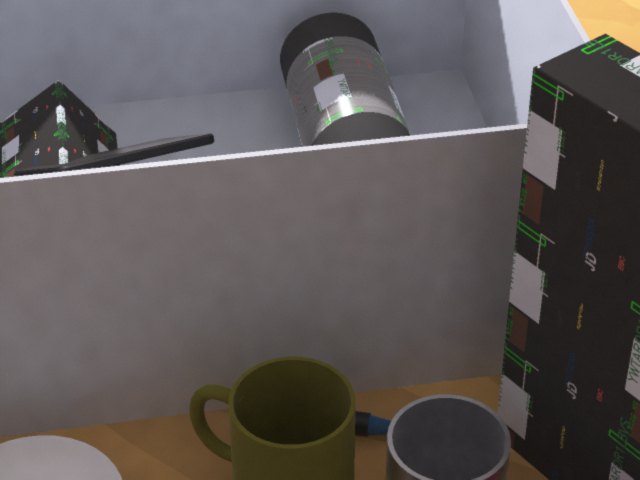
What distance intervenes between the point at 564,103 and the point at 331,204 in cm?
18.7

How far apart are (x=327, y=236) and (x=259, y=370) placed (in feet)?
0.322

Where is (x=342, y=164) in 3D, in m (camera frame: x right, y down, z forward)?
(0.014, -0.048, 0.938)

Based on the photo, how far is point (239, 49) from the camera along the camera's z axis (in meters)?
1.337

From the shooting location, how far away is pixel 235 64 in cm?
134.7

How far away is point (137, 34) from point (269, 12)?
0.388 feet

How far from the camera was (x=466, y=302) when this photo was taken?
1.033 m

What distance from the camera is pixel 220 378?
1.039 m

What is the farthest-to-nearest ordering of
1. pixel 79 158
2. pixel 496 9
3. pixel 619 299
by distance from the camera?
pixel 496 9 > pixel 79 158 > pixel 619 299

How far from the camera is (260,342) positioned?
3.360 feet

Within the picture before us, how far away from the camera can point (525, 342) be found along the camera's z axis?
0.962 m

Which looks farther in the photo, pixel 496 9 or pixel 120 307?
pixel 496 9

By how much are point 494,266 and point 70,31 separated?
0.482 metres

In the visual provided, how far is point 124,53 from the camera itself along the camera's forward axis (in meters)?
1.320

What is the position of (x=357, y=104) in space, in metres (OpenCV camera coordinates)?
(0.030, -0.109, 1.193)

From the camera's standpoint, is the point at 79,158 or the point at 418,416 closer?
the point at 418,416

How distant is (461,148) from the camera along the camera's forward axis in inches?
37.25
